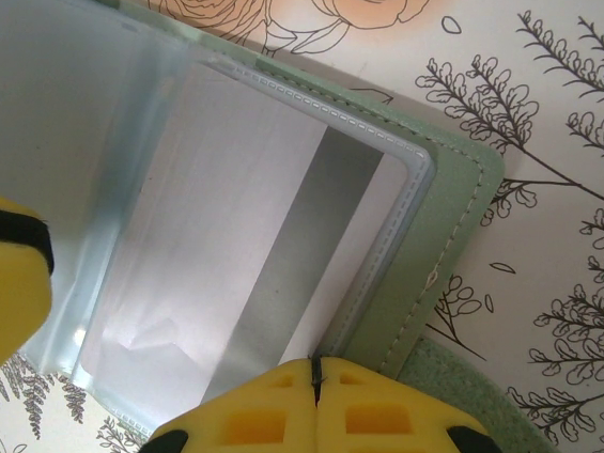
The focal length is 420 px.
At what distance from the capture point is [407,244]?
8.6 centimetres

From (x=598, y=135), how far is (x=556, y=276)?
0.093 ft

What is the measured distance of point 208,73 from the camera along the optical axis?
9.5cm

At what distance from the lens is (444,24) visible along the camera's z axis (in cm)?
8.4

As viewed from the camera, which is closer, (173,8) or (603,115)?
(603,115)

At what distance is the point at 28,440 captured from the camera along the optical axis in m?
0.14

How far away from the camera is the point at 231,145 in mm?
93

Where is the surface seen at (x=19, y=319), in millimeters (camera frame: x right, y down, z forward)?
(-52, 17, 78)

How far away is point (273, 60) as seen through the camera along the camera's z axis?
9.7 cm

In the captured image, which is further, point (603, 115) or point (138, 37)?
point (138, 37)

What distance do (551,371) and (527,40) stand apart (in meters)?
0.07

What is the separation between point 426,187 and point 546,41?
3.6cm

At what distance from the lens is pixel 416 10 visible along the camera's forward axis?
8.6 centimetres

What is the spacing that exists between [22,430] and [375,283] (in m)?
0.13

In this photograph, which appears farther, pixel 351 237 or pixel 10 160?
pixel 10 160

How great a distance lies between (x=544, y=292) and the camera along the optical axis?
8.3 cm

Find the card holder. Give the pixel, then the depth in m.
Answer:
[452,232], 0.085 m

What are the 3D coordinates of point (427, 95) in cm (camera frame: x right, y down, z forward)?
(2.6, -2.8, 8.7)
